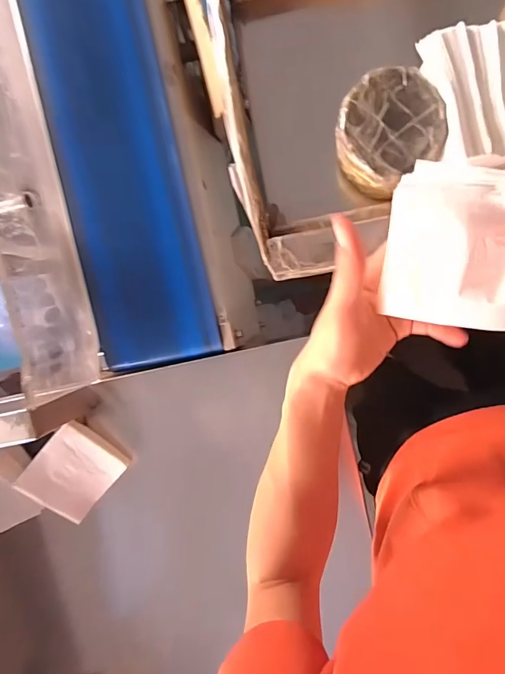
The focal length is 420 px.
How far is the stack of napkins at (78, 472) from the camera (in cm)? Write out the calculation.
Opposite edges: (103, 436), (42, 507)
Real size ~ 11.0 cm
Size in pixels = sqrt((103 - 42)**2 + (507 - 436)**2) = 94 px
Distance = focal length * real size / size in pixels = 420 * 11.0 / 94 = 49.1 cm
